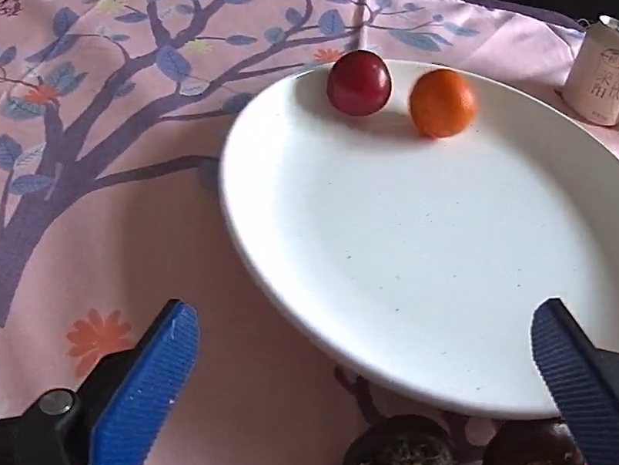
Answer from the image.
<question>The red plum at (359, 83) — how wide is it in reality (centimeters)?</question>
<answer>The physical width of the red plum at (359, 83) comes out to 4.0 centimeters.</answer>
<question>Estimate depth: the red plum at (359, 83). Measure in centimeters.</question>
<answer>The red plum at (359, 83) sits 28.5 centimeters from the camera.</answer>
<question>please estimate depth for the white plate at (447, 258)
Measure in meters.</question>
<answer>In this image, the depth of the white plate at (447, 258) is roughly 0.237 meters.</answer>
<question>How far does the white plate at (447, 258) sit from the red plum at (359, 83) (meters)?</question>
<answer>A straight line from the red plum at (359, 83) to the white plate at (447, 258) would be 0.119 meters long.</answer>
